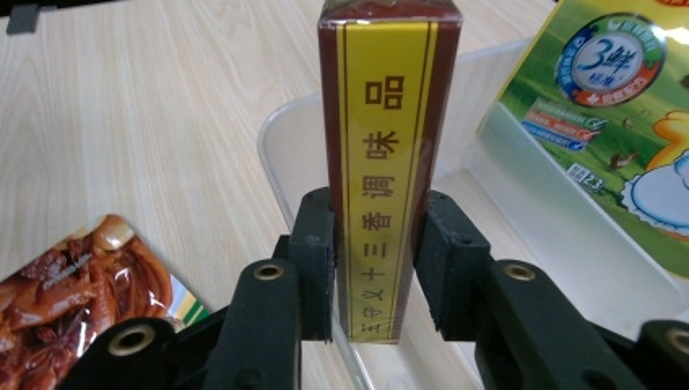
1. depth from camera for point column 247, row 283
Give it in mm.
About 68 millimetres.
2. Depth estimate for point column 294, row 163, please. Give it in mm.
165 millimetres from the camera.
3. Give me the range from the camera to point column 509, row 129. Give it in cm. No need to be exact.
Maybe 20 centimetres.
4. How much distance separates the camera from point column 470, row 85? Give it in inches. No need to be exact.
The depth is 8 inches.
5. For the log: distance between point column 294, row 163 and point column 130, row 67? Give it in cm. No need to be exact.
It's about 23 centimetres.
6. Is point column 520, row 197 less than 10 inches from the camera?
yes
